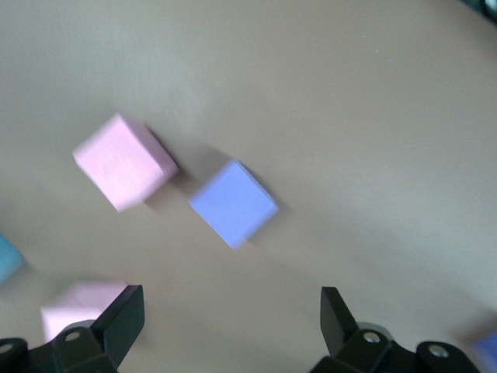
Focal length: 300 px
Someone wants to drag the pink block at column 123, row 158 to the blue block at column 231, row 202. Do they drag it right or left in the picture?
Right
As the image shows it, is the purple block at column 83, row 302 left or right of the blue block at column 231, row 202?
Left
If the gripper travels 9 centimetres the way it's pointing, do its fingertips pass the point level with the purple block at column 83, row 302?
No
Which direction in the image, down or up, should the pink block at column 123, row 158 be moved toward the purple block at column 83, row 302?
Down
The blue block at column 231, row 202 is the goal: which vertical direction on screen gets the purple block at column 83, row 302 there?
Up
